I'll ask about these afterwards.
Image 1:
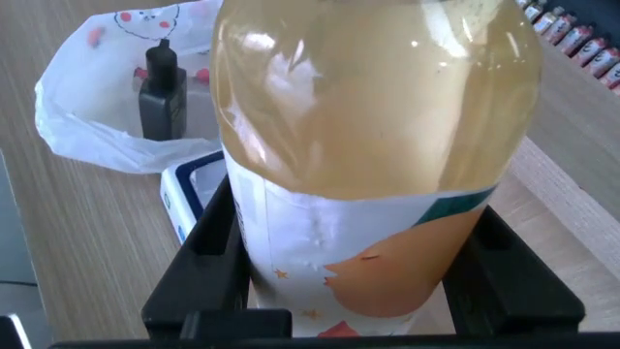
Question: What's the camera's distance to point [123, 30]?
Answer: 38.9 cm

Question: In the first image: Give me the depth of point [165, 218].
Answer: 36.4 cm

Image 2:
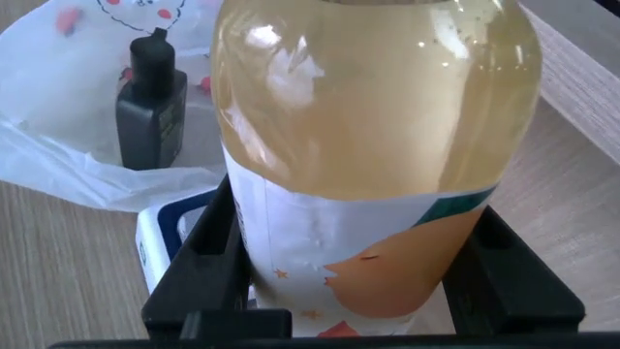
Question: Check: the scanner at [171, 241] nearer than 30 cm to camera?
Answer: Yes

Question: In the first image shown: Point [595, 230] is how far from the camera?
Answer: 19.3 cm

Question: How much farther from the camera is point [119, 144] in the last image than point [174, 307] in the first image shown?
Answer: 24.3 cm

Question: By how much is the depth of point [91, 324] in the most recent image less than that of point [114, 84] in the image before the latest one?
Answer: 19.0 cm

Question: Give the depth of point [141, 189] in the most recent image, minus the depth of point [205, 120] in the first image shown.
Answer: -21.6 cm

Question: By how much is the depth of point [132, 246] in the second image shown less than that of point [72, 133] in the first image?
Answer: 8.4 cm

